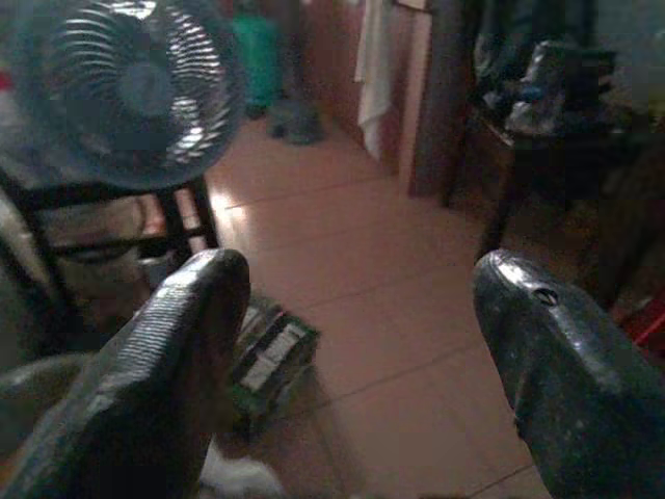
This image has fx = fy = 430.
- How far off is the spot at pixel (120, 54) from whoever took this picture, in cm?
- ~47.1 cm
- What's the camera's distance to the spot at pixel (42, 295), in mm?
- ~939 mm
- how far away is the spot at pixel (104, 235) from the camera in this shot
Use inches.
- ~36.1 in
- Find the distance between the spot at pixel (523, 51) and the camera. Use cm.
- ~102.6 cm
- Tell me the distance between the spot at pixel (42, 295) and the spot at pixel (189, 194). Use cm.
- ~40.6 cm
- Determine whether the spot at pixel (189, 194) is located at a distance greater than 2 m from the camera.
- no
